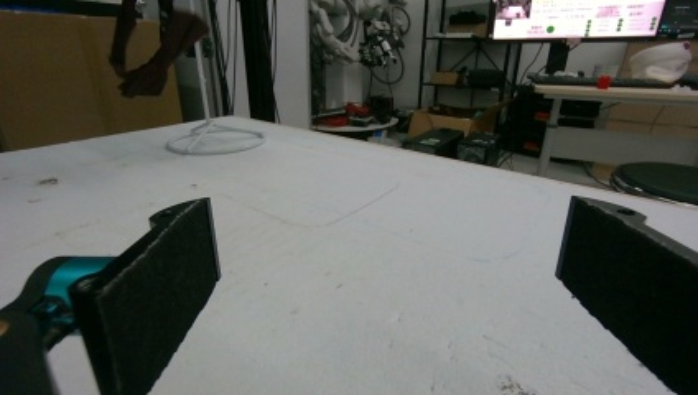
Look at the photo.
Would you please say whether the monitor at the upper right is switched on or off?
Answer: Switched on
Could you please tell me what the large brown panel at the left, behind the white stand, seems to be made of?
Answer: It seems to be made of cardboard.
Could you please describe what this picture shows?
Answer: Two dark gripper jaws are held apart over a mostly bare, scuffed white tabletop, with a white wire stand at the back left and a cluttered workspace with shelves, boxes and a desk beyond.
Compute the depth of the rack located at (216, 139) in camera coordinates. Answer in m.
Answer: 0.54 m
